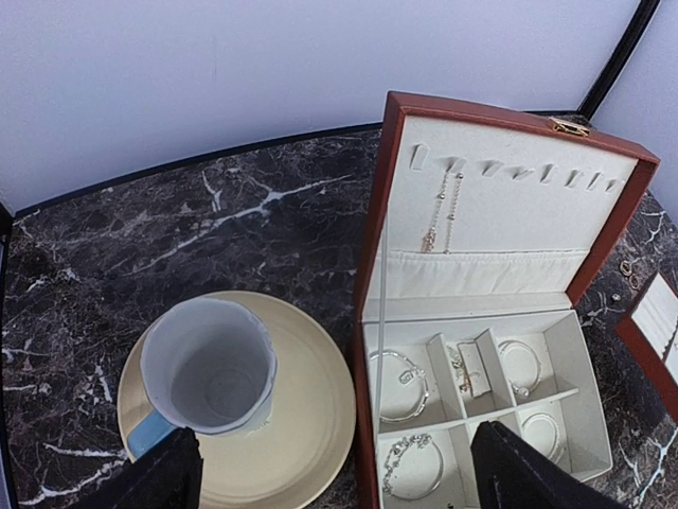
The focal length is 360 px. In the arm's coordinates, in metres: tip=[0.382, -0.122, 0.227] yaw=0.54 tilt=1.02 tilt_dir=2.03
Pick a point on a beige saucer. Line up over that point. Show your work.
Beige saucer: pixel (279, 466)
Where the gripper would land: (304, 464)
Offset right in the picture ≈ -0.020 m
Offset up in the picture ≈ -0.002 m
Picture right, in the arm's axes = (cos(yaw), sin(yaw)) = (cos(0.54), sin(0.54)) = (0.858, 0.514)
Picture up, in the arm's axes = (-sin(yaw), cos(yaw)) = (-0.514, 0.858)
Move = offset right * picture right + offset up * picture up = -0.020 * (0.858, 0.514) + (-0.002) * (-0.514, 0.858) = (-0.016, -0.012) m
New position = tip + move = (0.382, -0.122) + (-0.016, -0.012) = (0.366, -0.134) m
Length of the move = sqrt((-0.016)^2 + (-0.012)^2) = 0.02000 m
Already lined up (within 0.02 m)? 0.02000 >= 0.02, so no
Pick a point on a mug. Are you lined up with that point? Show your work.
Mug: pixel (208, 355)
Where the gripper would land: (304, 464)
Offset right in the picture ≈ -0.077 m
Offset up in the picture ≈ 0.076 m
Picture right, in the arm's axes = (cos(yaw), sin(yaw)) = (cos(0.54), sin(0.54)) = (0.858, 0.514)
Picture up, in the arm's axes = (-sin(yaw), cos(yaw)) = (-0.514, 0.858)
Move = offset right * picture right + offset up * picture up = -0.077 * (0.858, 0.514) + 0.076 * (-0.514, 0.858) = (-0.105, 0.026) m
New position = tip + move = (0.382, -0.122) + (-0.105, 0.026) = (0.277, -0.096) m
Length of the move = sqrt((-0.105)^2 + 0.026^2) = 0.108 m
Lined up (within 0.02 m)? 0.108 >= 0.02, so no
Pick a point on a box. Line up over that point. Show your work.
Box: pixel (545, 200)
Where the gripper would land: (304, 464)
Offset right in the picture ≈ 0.168 m
Offset up in the picture ≈ 0.160 m
Picture right, in the arm's axes = (cos(yaw), sin(yaw)) = (cos(0.54), sin(0.54)) = (0.858, 0.514)
Picture up, in the arm's axes = (-sin(yaw), cos(yaw)) = (-0.514, 0.858)
Move = offset right * picture right + offset up * picture up = 0.168 * (0.858, 0.514) + 0.160 * (-0.514, 0.858) = (0.062, 0.224) m
New position = tip + move = (0.382, -0.122) + (0.062, 0.224) = (0.444, 0.102) m
Length of the move = sqrt(0.062^2 + 0.224^2) = 0.232 m
Already lined up (within 0.02 m)? 0.232 >= 0.02, so no
